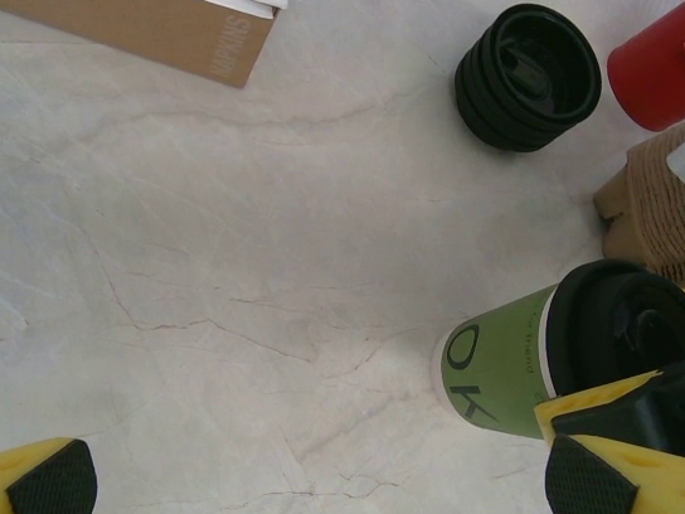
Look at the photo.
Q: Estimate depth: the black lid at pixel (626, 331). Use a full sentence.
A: In this image, the depth of the black lid at pixel (626, 331) is roughly 8.0 inches.
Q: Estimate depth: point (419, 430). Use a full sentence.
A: In this image, the depth of point (419, 430) is roughly 11.2 inches.
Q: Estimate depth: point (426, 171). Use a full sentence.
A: In this image, the depth of point (426, 171) is roughly 13.5 inches.
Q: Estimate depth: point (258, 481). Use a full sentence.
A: In this image, the depth of point (258, 481) is roughly 9.4 inches.
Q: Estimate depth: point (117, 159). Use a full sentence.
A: In this image, the depth of point (117, 159) is roughly 9.9 inches.
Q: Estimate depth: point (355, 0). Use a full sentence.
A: In this image, the depth of point (355, 0) is roughly 14.2 inches.
